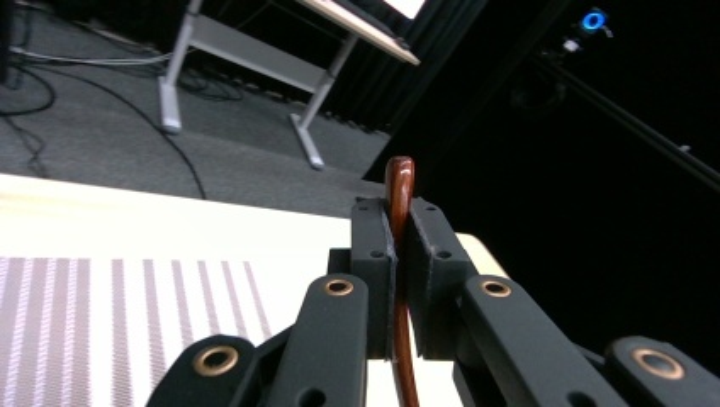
the point at (185, 58) z distance from camera ... 2038 millimeters
the point at (681, 278) distance from viewpoint ... 1129 millimeters
nearer to lens (the point at (260, 146) / the point at (140, 229)) ... the point at (140, 229)
range to the point at (350, 202) ... 1954 millimeters
